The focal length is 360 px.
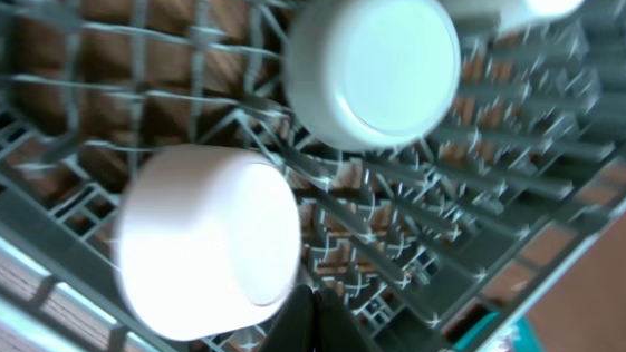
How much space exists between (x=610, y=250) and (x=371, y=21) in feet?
1.828

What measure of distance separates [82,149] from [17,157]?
0.035 metres

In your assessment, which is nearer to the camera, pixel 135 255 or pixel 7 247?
pixel 135 255

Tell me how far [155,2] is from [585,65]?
16.43 inches

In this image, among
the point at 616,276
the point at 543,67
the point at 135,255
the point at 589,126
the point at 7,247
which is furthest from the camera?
the point at 616,276

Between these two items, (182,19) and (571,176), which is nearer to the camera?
(182,19)

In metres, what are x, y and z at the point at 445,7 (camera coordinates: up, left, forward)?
(0.128, -0.100, 0.271)

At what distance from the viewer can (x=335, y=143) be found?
0.243 m

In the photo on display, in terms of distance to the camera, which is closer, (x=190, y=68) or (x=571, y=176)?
(x=190, y=68)

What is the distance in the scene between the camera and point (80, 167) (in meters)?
0.239

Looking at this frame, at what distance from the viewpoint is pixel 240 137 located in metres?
0.273

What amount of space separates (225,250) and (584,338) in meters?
0.642

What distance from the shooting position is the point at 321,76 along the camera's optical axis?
0.674 feet

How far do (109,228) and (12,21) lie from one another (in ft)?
0.454

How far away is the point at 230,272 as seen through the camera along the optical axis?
17.8cm

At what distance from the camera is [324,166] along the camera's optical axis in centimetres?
29.0

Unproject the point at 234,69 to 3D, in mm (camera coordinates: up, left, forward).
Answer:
(78, 57, 264)

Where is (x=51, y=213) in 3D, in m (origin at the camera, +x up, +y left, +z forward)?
(-0.024, 0.171, 0.237)

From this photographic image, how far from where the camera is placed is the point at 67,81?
0.229 meters

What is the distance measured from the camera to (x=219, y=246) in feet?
0.570

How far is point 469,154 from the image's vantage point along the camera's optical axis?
359 millimetres

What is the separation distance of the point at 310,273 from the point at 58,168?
8.20 inches

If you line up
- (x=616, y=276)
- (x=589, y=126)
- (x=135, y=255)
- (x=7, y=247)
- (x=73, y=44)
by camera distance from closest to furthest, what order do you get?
(x=135, y=255)
(x=7, y=247)
(x=73, y=44)
(x=589, y=126)
(x=616, y=276)
